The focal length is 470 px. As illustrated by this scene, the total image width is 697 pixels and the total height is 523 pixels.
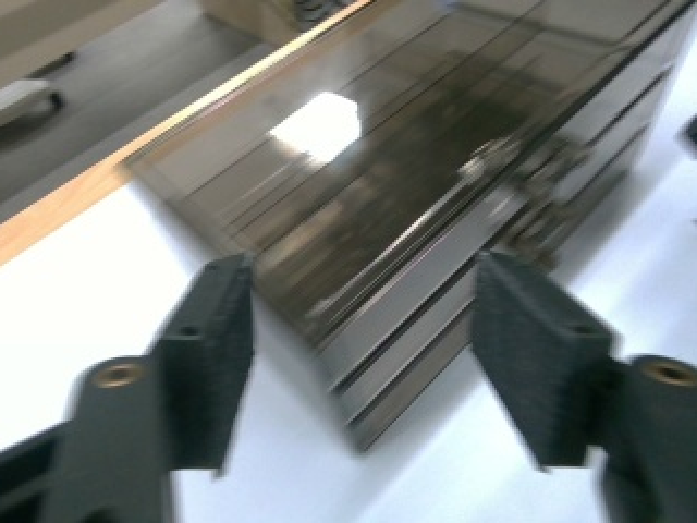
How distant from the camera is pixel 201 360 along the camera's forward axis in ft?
0.231

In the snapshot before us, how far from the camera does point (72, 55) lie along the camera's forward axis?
5.954 feet

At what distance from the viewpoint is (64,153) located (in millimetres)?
1431

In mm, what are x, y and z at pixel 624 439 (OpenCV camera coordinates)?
(37, 24, 67)

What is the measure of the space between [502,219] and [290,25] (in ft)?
5.273

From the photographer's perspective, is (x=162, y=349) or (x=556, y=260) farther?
(x=556, y=260)

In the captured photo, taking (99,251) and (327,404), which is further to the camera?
(99,251)

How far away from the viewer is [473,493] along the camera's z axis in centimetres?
19.9

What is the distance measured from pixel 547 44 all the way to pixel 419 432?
0.704ft

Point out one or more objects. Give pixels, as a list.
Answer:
- box (377, 164)

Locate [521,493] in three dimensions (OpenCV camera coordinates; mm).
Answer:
(70, 95, 197)

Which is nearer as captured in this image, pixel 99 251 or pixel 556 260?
pixel 556 260

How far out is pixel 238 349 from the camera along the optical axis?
8.7 cm

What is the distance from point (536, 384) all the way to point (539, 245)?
15.3 centimetres

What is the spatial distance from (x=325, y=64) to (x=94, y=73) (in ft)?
6.046

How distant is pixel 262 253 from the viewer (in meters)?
0.156

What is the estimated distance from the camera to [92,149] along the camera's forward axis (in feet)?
4.680

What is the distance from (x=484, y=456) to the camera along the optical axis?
0.207 m
